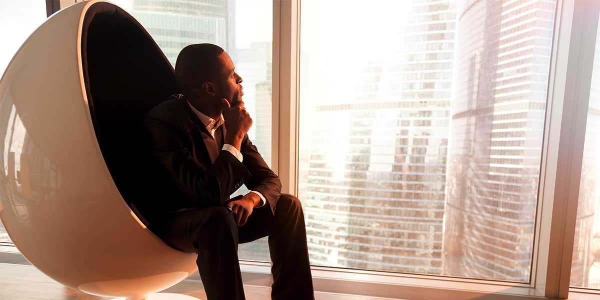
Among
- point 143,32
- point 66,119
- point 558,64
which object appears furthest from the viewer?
point 558,64

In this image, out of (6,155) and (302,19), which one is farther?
(302,19)

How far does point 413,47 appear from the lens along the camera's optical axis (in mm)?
1788

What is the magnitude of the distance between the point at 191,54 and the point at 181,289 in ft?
3.56

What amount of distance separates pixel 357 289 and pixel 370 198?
45 cm

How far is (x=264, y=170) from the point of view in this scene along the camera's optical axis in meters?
1.27

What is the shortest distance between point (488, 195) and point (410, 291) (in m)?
0.59

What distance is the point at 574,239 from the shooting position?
1.72 metres

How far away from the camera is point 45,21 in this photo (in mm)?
993

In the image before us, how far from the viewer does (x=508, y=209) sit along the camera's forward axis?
5.73 feet

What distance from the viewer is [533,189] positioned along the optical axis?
5.65 ft

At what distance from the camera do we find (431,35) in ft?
5.81

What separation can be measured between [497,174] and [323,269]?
0.97 metres

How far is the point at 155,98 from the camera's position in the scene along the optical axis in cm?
126

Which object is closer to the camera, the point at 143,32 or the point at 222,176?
the point at 222,176

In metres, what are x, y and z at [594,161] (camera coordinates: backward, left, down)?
(-1.68, -1.34, 0.05)

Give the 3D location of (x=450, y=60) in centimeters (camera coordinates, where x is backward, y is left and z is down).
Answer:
(-177, -72, -43)

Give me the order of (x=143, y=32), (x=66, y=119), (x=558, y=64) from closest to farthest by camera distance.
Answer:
1. (x=66, y=119)
2. (x=143, y=32)
3. (x=558, y=64)

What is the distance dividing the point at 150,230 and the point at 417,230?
4.31 feet

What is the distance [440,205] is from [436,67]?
67 centimetres

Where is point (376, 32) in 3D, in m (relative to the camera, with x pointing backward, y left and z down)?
(-1.81, -0.37, -0.58)

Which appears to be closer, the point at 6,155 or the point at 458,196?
the point at 6,155

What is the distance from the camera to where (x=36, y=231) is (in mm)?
950
